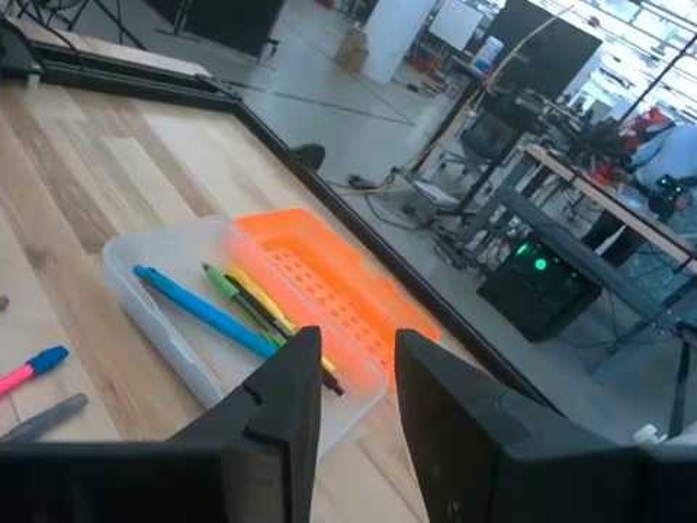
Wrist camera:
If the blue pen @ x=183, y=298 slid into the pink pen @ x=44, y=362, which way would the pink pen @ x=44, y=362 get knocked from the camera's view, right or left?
left

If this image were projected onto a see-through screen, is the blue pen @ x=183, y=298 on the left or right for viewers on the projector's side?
left

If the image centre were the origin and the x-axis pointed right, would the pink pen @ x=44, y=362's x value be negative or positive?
negative

